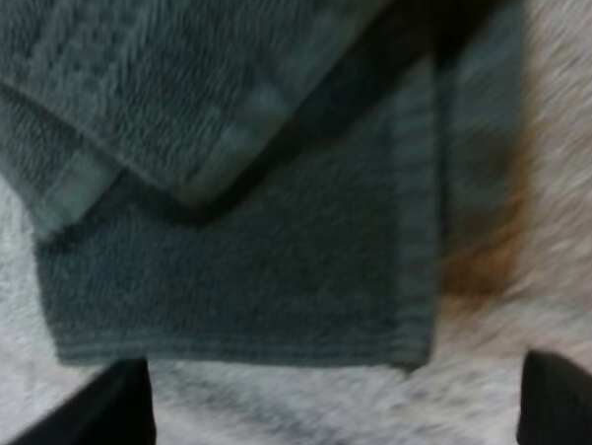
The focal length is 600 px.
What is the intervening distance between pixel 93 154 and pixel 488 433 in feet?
0.546

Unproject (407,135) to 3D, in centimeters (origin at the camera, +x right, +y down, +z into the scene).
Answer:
(3.4, -2.7, 18.6)

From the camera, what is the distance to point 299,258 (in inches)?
7.83

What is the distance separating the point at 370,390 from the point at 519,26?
13.1cm

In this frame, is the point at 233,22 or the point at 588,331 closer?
the point at 233,22

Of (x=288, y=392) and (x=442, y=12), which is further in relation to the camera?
(x=288, y=392)

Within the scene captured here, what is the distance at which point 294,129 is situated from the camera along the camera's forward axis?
18.7 centimetres

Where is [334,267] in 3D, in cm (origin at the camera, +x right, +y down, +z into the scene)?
(1.3, 1.5, 19.8)

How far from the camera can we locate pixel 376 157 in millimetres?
188

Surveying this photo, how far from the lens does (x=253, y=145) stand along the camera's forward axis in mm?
187

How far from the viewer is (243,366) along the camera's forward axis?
0.221 meters

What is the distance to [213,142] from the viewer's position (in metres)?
0.185

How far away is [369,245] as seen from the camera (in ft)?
0.638

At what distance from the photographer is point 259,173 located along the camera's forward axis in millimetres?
194

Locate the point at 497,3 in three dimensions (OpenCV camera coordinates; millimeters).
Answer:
(59, -64, 177)

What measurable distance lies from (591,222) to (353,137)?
8.2 cm

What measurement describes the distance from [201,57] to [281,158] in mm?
39

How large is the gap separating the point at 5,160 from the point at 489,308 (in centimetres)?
17.3

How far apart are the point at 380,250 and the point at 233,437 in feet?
0.313

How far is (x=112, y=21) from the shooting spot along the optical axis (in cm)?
17.4
